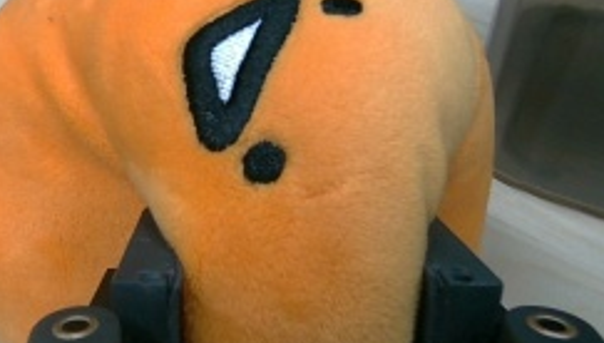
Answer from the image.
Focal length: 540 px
Q1. camera to the plush toy at (257,190) distance pls
(1) 7.3 cm (2) 3.5 cm
A1. (1)

Q2. Measure how far the plush toy at (257,190) and the surface at (321,224) are from each other.
A2. 1.0 cm.

Q3. Which of the surface at (553,167) or the surface at (157,262) is the shorter distance from the camera?
(1) the surface at (553,167) (2) the surface at (157,262)
A3. (2)

Q4. what depth is the surface at (205,297) at
(1) 4.9 cm (2) 7.2 cm (3) 2.3 cm (4) 3.3 cm
A4. (2)

Q5. Estimate how far from the lens the surface at (321,224) is.
(1) 7.1 cm (2) 4.2 cm
A5. (1)

